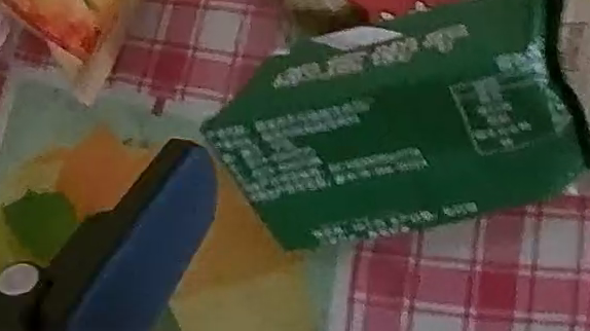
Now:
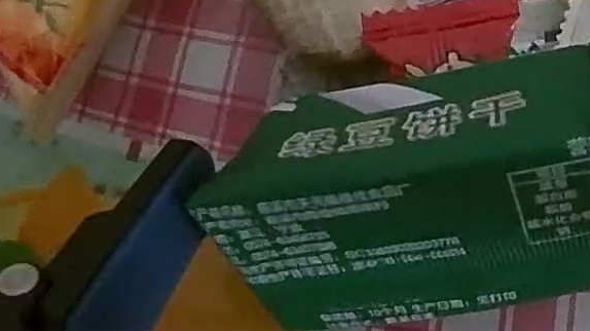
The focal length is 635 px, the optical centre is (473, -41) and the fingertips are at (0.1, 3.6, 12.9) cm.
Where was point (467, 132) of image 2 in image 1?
[421, 58]
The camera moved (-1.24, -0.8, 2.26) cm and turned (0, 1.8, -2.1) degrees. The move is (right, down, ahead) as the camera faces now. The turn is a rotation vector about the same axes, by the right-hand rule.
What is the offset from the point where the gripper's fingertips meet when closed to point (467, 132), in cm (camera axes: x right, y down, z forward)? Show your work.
Same point in image 1: (421, 58)
Lens distortion: small
Without the rotation = (421, 58) rotated by (0, -1.8, 2.1) degrees = (397, 56)
Disparity in y = 56 - 132 = -76 px
Pixels from centre = 56 - (-41) = 97 px
Depth = (focal length * move down - pixels from centre * move ahead) / disparity = (635 * (-0.8) - 97 * 2.26) / (-76) = (-508 - 219.22) / (-76) = -727.22 / (-76) = 9.6 cm
Right of the camera = (x - centre x) * depth / focal length = (467 - 473) * 9.6 / 635 = -0.1 cm
Down from the camera = (y - centre y) * depth / focal length = (132 - (-41)) * 9.6 / 635 = 2.6 cm
Offset = (right, down, depth) - fingertips = (-0.1, 2.6, 9.6) - (0.1, 3.6, 12.9) = (-0.2, -1.0, -3.3) cm
Is that point where the fingertips would close? no
